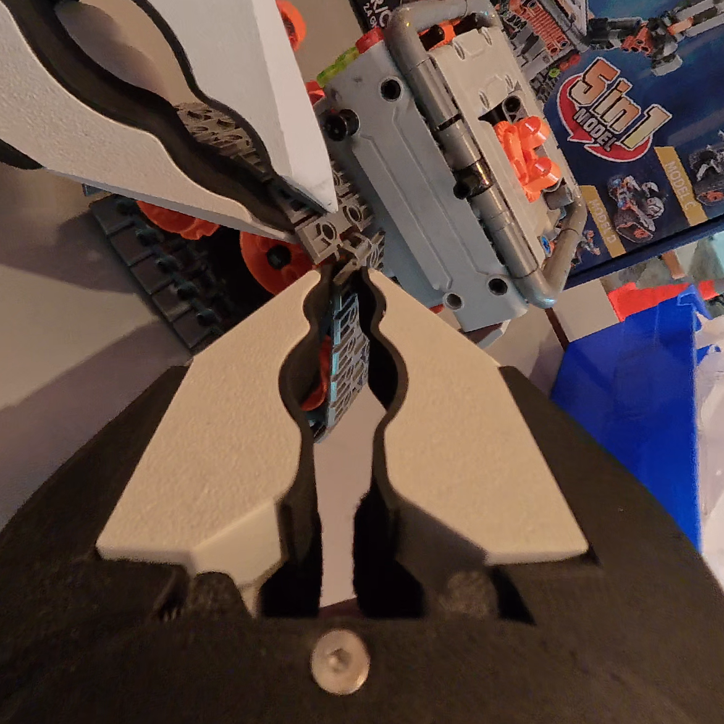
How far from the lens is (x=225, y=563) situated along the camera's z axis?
6.7 cm

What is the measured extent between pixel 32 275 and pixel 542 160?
17.5cm

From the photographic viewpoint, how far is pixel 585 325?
49.2cm

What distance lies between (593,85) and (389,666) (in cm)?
32.2

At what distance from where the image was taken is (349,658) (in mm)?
56

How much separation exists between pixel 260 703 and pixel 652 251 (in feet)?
1.04

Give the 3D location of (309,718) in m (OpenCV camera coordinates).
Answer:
(-0.005, 0.032, 0.049)

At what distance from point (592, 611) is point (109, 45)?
0.815ft

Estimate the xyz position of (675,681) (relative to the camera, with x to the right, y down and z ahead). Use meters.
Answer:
(0.032, 0.033, 0.056)

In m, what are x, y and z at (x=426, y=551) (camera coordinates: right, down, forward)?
(0.009, 0.026, 0.073)

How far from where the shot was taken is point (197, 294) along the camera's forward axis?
0.18 m

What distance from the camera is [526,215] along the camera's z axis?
153mm

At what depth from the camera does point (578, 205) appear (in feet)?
0.65

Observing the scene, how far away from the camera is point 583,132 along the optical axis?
0.29 metres

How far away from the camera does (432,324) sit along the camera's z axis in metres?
0.11

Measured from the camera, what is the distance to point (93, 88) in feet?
0.31
